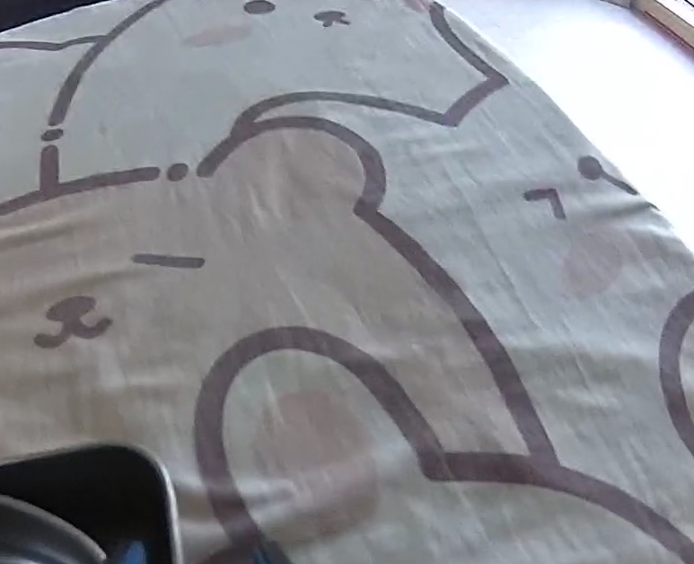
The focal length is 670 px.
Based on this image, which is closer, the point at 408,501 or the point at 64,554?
the point at 64,554

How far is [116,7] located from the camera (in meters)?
0.49

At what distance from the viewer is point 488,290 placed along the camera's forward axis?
303mm

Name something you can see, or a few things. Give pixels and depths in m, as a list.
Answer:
- bear-print cloth (288, 296): 0.295 m

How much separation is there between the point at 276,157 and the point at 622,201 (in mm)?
193

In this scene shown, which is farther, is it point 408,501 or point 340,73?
point 340,73

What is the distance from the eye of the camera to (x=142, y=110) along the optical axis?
390mm

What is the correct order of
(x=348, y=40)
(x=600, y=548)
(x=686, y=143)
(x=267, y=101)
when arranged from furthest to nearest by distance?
(x=686, y=143)
(x=348, y=40)
(x=267, y=101)
(x=600, y=548)

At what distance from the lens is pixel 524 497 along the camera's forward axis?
0.780 ft

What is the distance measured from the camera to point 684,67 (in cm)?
208.7

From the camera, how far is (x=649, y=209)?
1.140ft

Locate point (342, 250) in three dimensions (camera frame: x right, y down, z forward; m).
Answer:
(-0.002, -0.015, 0.316)

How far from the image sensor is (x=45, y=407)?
0.827 ft

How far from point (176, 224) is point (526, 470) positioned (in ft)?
0.66

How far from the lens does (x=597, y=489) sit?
24.2 centimetres

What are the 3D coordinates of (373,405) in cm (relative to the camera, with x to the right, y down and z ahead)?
(1.1, 4.8, 26.1)

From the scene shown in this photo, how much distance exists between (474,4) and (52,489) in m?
2.34

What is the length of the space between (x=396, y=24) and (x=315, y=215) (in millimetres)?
218
